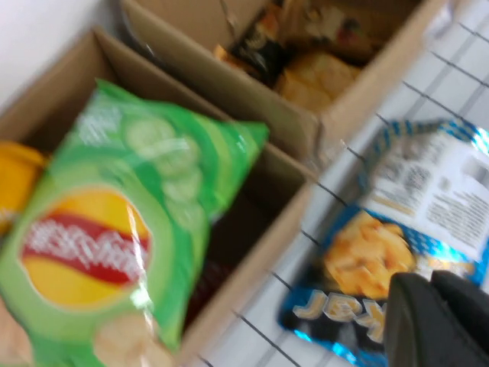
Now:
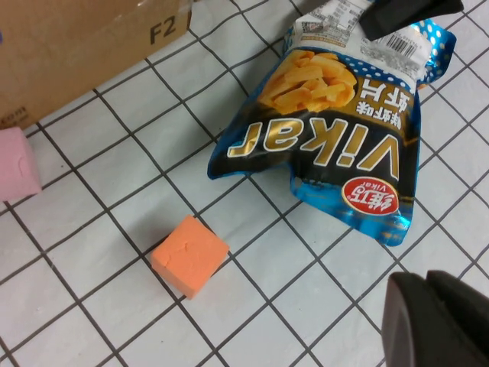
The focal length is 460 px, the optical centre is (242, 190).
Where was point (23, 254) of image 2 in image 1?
out of view
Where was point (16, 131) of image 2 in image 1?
out of view
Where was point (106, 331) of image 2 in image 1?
out of view
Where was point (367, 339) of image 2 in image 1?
out of view
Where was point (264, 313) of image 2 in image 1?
out of view
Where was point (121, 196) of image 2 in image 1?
out of view
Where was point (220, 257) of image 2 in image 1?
out of view
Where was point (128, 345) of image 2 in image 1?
out of view
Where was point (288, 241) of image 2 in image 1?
out of view
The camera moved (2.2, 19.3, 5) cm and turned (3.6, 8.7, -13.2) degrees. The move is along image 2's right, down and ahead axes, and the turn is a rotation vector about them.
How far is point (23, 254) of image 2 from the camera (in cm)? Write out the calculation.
Match in image 1: out of view, so can't triangulate
Depth by eye ≈ 29.7 cm
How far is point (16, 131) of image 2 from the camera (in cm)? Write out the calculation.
Match in image 1: out of view, so can't triangulate
Depth by eye ≈ 28.9 cm
